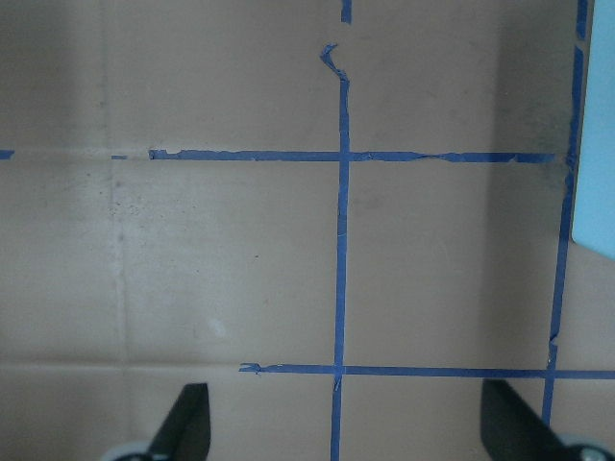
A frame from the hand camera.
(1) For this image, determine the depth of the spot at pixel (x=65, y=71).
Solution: 46.6 cm.
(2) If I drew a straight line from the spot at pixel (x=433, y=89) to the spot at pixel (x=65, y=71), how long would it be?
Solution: 38.6 cm.
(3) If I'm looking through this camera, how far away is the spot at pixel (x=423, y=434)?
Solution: 51.5 cm.
